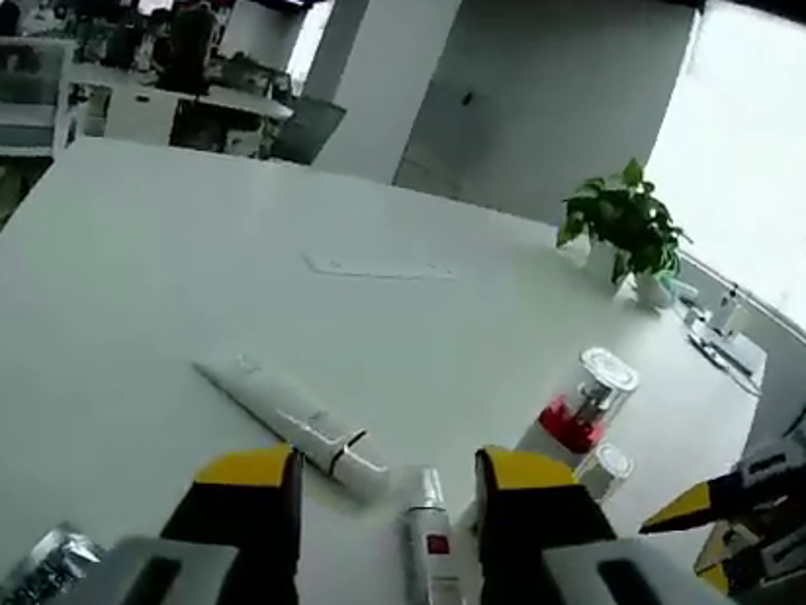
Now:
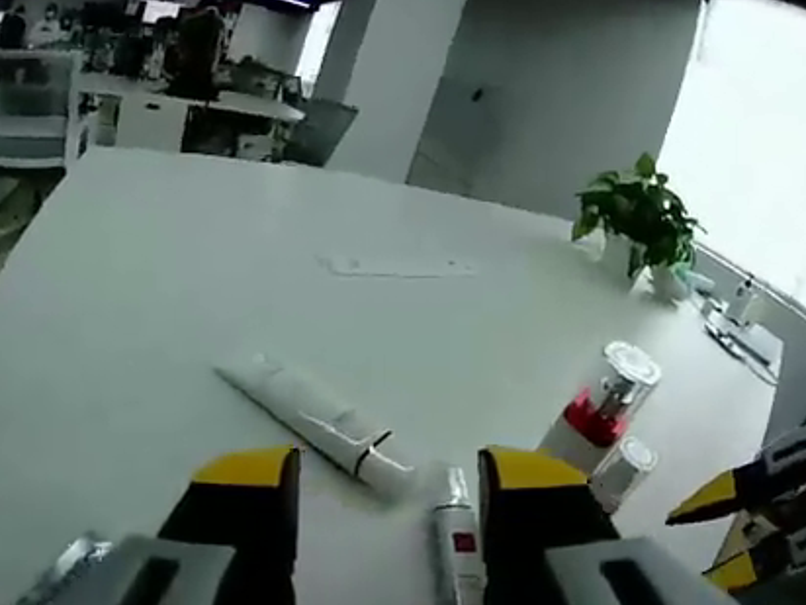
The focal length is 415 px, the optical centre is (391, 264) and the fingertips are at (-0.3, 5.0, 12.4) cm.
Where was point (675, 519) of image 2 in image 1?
[650, 528]
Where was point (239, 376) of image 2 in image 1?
[218, 373]
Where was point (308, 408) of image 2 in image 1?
[285, 406]
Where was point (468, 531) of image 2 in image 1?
[442, 534]
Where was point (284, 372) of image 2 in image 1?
[261, 371]
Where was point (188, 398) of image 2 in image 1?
[168, 394]
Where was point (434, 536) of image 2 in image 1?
[407, 539]
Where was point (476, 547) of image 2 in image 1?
[450, 549]
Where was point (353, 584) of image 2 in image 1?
[325, 584]
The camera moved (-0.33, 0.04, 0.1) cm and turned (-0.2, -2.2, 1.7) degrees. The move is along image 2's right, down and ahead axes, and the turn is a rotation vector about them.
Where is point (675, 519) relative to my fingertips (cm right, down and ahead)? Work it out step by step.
Same point in image 1: (650, 528)
Lens distortion: too large to triangulate
Depth by eye ≈ 16.2 cm
Right of the camera ≈ 16.5 cm
Down from the camera ≈ 14.8 cm
Offset = (right, down, depth) - fingertips = (16.5, 14.8, 16.2) - (-0.3, 5.0, 12.4) = (16.8, 9.8, 3.8) cm
Between the fingers? no
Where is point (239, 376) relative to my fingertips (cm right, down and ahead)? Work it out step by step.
Same point in image 1: (218, 373)
Lens distortion: too large to triangulate
Depth by eye ≈ 32.4 cm
Right of the camera ≈ -12.8 cm
Down from the camera ≈ 9.5 cm
Offset = (right, down, depth) - fingertips = (-12.8, 9.5, 32.4) - (-0.3, 5.0, 12.4) = (-12.5, 4.5, 20.0) cm
Between the fingers? no
